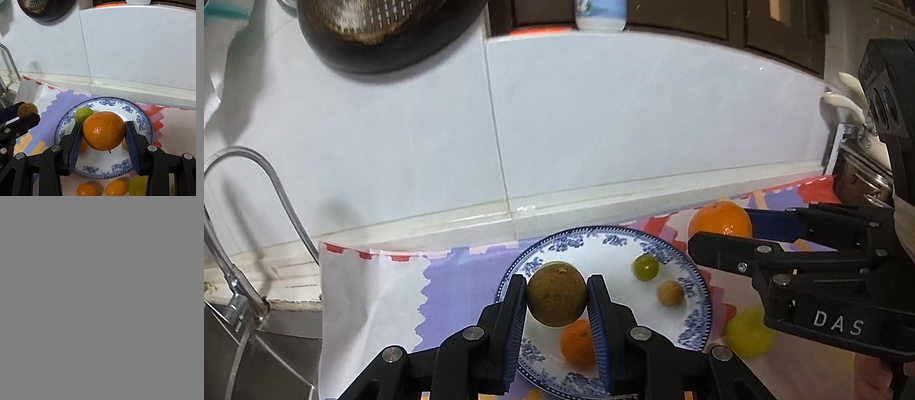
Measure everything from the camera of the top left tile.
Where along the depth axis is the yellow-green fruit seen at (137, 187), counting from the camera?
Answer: Roughly 13.7 cm
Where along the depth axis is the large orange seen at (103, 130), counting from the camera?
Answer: Roughly 9.8 cm
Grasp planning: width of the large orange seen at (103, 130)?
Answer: Roughly 3.8 cm
